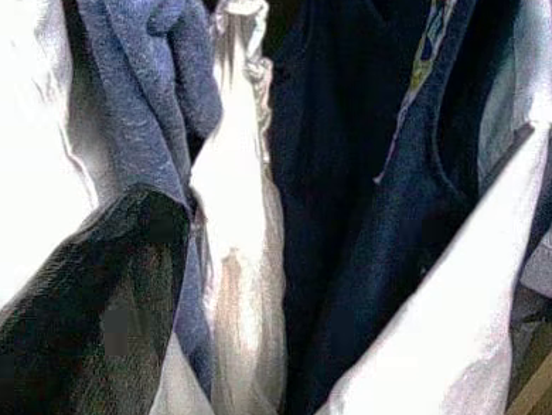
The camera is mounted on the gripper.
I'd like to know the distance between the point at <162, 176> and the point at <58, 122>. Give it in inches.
About 3.2 in
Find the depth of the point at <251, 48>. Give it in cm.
About 25.5 cm
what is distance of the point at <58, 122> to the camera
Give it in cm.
About 17.1 cm
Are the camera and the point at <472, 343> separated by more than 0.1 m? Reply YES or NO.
YES
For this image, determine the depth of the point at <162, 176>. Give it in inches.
About 9.9 in
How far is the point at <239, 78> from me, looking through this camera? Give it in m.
About 0.276 m
